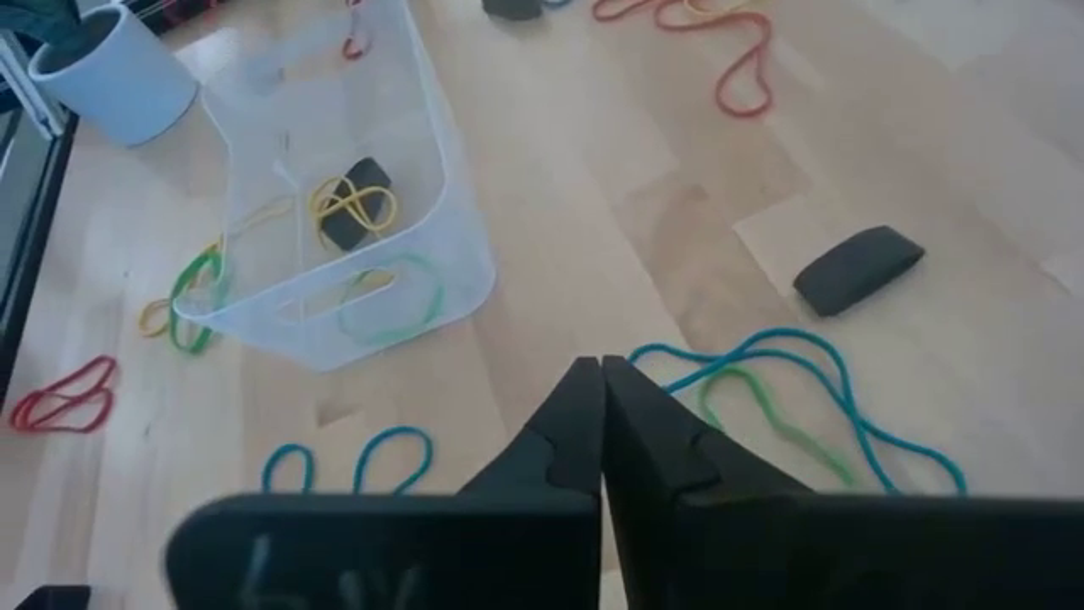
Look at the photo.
Input: What is the longest measurement of the small black block near (868, 261) (cm)? Return JSON.
Output: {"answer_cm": 4.9}
Input: The small black block near (868, 261) — how wide is it in reality (cm)? Return JSON.
Output: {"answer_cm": 2.4}
Input: What's the distance from my viewpoint to the small black block near (868, 261) (cm)? Return JSON.
Output: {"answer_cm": 23.0}
